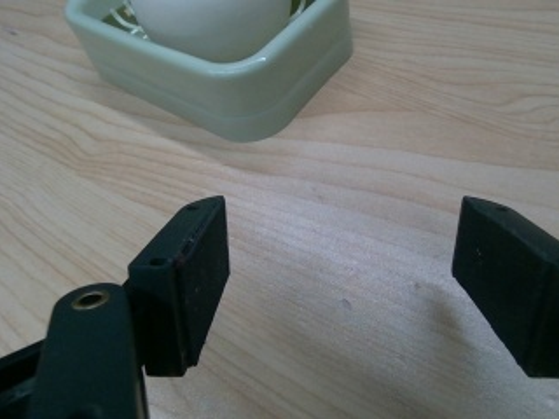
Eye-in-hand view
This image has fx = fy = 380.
Camera distance of the point at (133, 144), in centimetres? No need to be exact.
about 17 centimeters
does the camera sit more than 24 centimeters from the point at (413, 65)
no
How long would a straight line from the point at (133, 144) to the point at (519, 98) be, in centimetres? No need to be exact.
about 17 centimeters
closer to camera: the point at (372, 220) or the point at (198, 262)?
the point at (198, 262)
Q: distance between the point at (434, 128) and the point at (413, 65), in centimetres? No need to be exact.
about 4 centimeters
Quick sanity check: the point at (266, 128) more than 20 centimeters out from the camera?
no
